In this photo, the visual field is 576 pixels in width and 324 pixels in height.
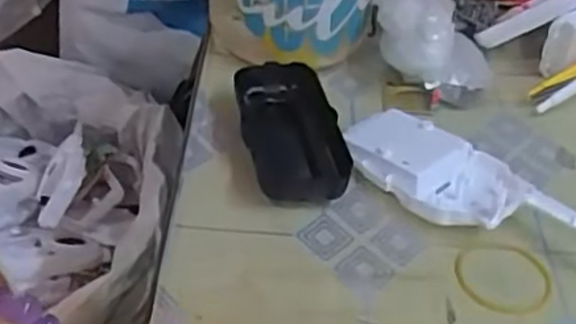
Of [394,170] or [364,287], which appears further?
[394,170]

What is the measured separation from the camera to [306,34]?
19.37 inches

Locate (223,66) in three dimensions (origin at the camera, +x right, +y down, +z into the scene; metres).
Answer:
(-0.044, -0.065, 0.524)

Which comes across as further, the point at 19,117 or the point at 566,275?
the point at 19,117

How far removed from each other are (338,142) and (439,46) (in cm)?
9.2

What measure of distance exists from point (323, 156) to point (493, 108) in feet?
0.423

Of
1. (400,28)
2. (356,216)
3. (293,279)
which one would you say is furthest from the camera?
(400,28)

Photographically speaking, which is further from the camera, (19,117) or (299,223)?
(19,117)

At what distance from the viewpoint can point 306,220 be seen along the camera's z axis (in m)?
0.420

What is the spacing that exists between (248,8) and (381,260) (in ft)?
0.613

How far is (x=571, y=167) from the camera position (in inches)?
18.34

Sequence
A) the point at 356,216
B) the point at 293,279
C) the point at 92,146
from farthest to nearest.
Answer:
the point at 92,146, the point at 356,216, the point at 293,279

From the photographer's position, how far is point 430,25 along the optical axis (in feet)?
1.570

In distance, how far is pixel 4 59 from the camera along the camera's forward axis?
0.791 metres

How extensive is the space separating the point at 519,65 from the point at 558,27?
1.76 inches

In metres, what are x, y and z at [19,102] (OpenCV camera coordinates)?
(-0.269, -0.060, 0.778)

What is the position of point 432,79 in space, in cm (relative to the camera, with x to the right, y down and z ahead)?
(9.1, -5.2, 48.6)

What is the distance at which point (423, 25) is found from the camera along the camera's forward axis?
1.571 feet

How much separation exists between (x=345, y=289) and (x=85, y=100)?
17.97 inches

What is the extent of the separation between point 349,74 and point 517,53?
0.397ft

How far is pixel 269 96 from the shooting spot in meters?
0.488

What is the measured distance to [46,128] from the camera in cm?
81.1

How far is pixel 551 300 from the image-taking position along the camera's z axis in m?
0.388
